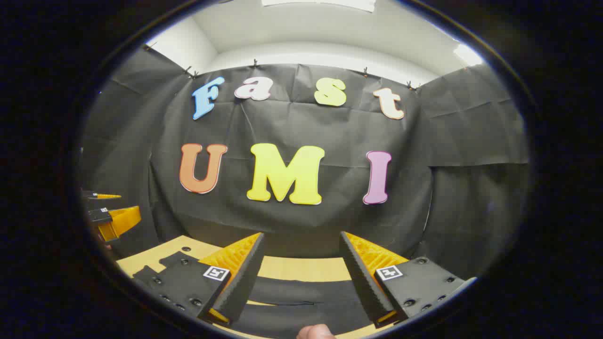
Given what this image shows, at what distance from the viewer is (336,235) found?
2.247 ft

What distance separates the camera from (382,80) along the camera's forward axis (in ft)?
2.81

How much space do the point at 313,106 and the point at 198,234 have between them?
102.5cm

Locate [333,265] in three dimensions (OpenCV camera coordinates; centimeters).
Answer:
(15.2, 51.2, 60.4)

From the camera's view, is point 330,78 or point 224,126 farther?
point 330,78

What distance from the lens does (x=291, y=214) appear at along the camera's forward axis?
667 mm

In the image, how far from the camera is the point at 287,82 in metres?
0.76

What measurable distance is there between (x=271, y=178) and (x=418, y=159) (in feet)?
2.92

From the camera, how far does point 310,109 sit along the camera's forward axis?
0.75 metres

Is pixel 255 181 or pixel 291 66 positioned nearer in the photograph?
pixel 255 181

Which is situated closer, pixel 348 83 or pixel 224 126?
pixel 224 126

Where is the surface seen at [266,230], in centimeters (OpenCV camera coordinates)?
(-17.3, 30.6, 65.6)

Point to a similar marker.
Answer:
[389, 272]

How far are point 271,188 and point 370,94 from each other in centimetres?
92.9

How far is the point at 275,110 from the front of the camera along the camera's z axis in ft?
2.38

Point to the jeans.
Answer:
[301, 294]

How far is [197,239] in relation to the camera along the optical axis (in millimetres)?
629

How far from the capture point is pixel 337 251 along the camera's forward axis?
2.261ft

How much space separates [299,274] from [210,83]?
1.31m
